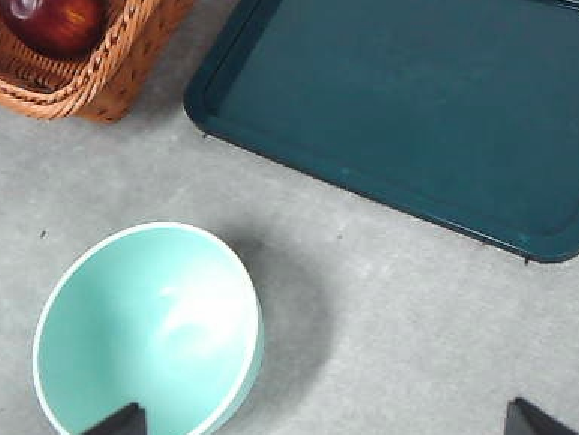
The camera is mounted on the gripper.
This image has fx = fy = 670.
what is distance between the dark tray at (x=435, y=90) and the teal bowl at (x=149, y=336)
221 mm.
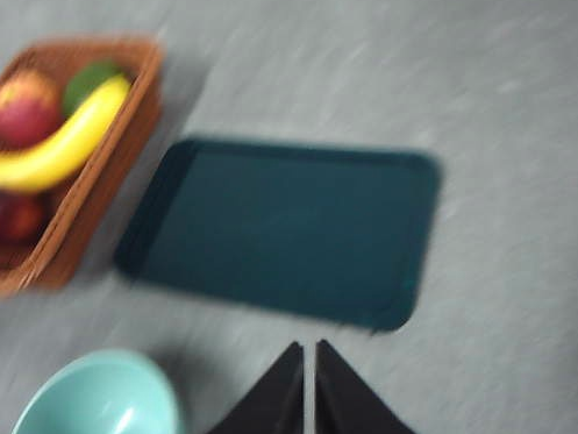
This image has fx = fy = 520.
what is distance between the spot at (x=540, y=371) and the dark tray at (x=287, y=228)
216 mm.
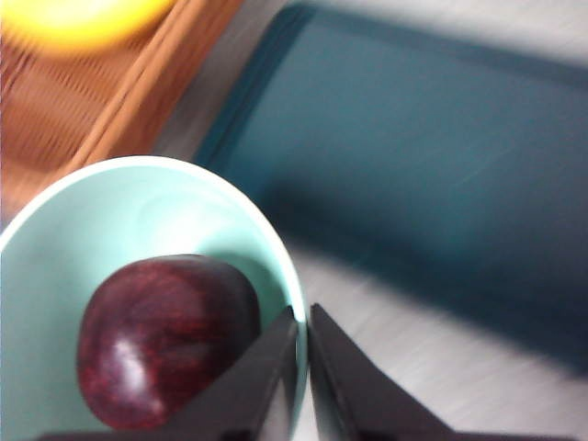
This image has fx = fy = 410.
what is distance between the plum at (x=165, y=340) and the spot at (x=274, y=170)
155 mm.
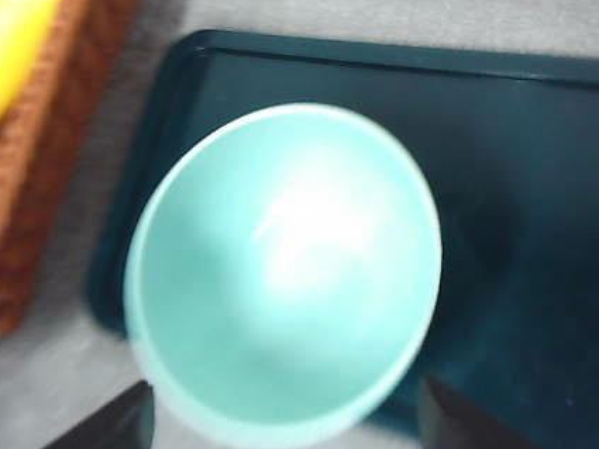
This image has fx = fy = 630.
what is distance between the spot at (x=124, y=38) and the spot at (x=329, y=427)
256 mm.
